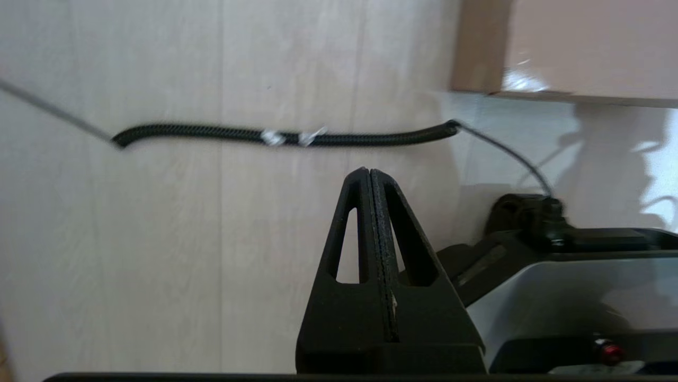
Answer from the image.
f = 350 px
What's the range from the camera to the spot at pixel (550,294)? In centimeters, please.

36.5 cm.

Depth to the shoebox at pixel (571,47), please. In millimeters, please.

372 mm.

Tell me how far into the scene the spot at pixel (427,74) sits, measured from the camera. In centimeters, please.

53.8 cm.

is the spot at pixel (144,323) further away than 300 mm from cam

Yes.

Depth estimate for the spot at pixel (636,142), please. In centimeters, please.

58.8 cm.

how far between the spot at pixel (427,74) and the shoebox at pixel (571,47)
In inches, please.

8.0 in.

